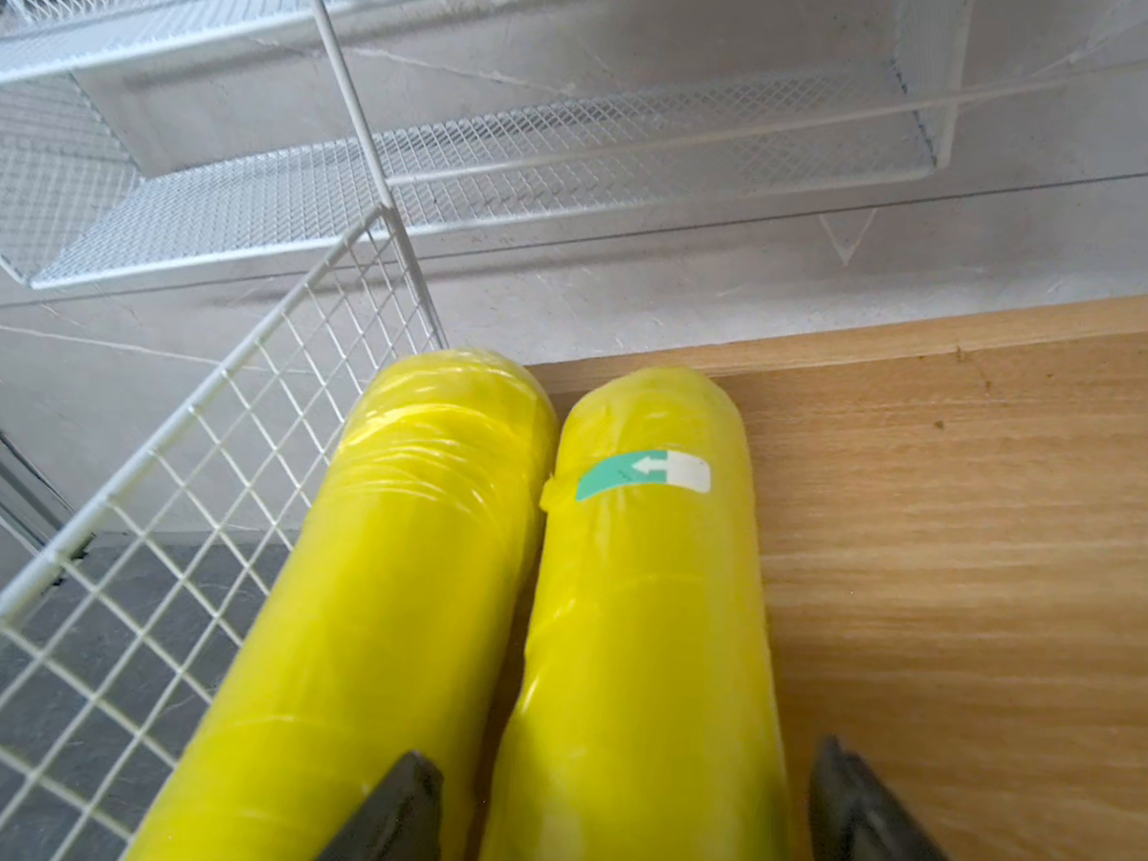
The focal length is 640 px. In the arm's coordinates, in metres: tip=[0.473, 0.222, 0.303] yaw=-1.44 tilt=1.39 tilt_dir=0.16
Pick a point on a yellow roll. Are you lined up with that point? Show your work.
Yellow roll: at (362, 676)
Going straight down, the gripper lands at: (642, 779)
Error right in the picture ≈ -0.046 m
Error up in the picture ≈ 0.015 m
Picture right, in the arm's axes = (cos(yaw), sin(yaw)) = (cos(-1.44), sin(-1.44)) = (0.130, -0.991)
Picture up, in the arm's axes = (-sin(yaw), cos(yaw)) = (0.991, 0.130)
Move = error right × picture right + error up × picture up = -0.046 × (0.130, -0.991) + 0.015 × (0.991, 0.130) = (0.009, 0.048) m
New position = tip + move = (0.473, 0.222) + (0.009, 0.048) = (0.482, 0.270) m
Length of the move = √(0.009² + 0.048²) = 0.049 m
Lined up (within 0.02 m)? 0.049 ≥ 0.02, so no
